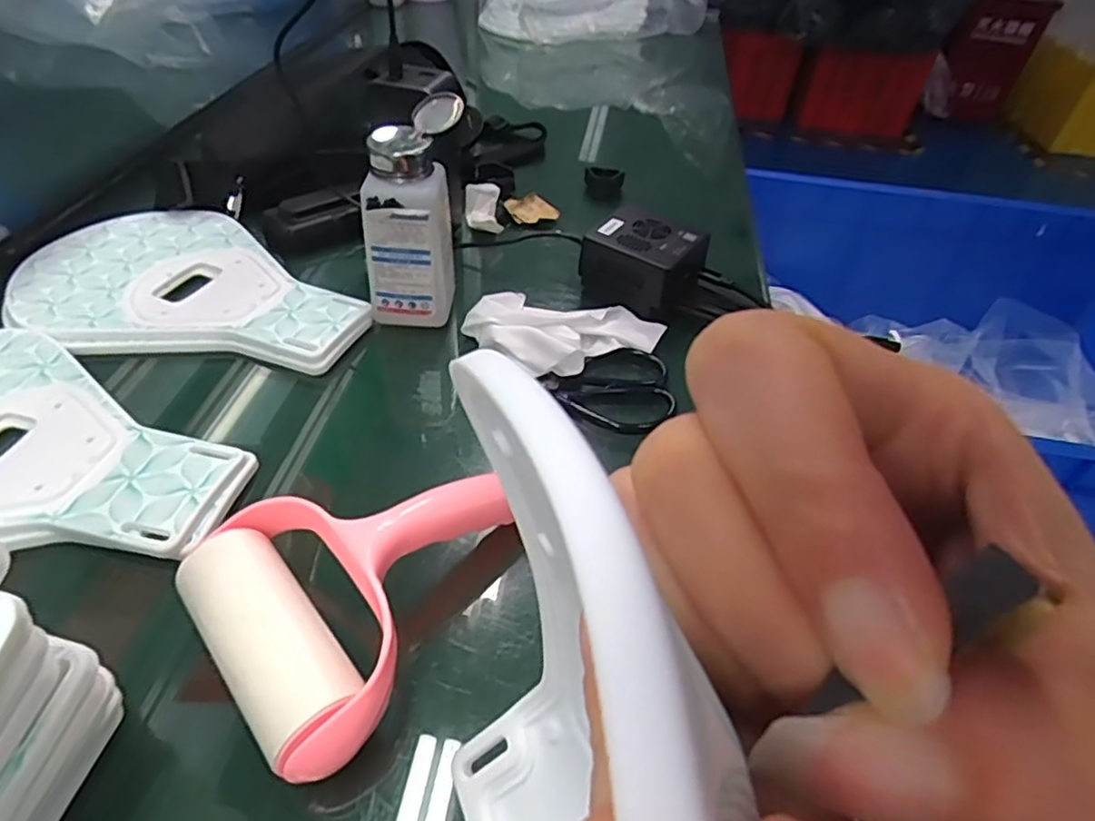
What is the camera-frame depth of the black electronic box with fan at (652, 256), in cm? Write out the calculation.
Edge pixels: (581, 243), (696, 280)
Physical span parallel to the image plane ~ 9.5 cm
Apparent span = sqrt((696 - 581)**2 + (280 - 243)**2) = 121 px
Focal length ~ 650 px
Depth = focal length * physical span / apparent span = 650 * 9.5 / 121 = 51.0 cm
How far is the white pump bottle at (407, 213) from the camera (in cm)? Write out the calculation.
Edge pixels: (398, 124), (416, 327)
Physical span parallel to the image plane ~ 14.0 cm
Apparent span = sqrt((416 - 398)**2 + (327 - 124)**2) = 204 px
Depth = focal length * physical span / apparent span = 650 * 14.0 / 204 = 44.6 cm
